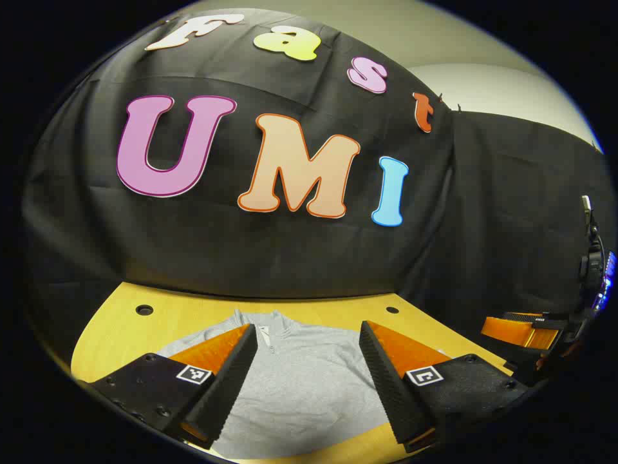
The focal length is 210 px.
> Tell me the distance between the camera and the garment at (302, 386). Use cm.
28.2
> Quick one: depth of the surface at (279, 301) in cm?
61.5
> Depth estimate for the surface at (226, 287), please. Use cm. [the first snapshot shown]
53.7
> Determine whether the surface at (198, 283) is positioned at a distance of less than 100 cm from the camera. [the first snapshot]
yes
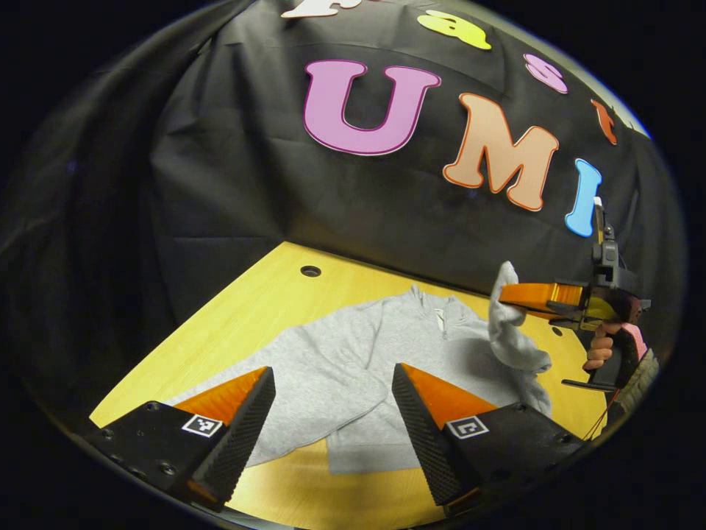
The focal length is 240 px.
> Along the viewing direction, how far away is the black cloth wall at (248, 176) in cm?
55.4
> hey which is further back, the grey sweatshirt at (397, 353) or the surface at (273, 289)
surface at (273, 289)
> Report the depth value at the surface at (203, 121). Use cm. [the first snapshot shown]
38.1
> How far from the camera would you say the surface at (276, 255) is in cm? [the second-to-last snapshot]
56.1
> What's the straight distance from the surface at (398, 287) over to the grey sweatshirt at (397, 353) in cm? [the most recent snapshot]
24.2
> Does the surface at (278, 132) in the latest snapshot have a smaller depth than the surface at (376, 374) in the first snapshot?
no
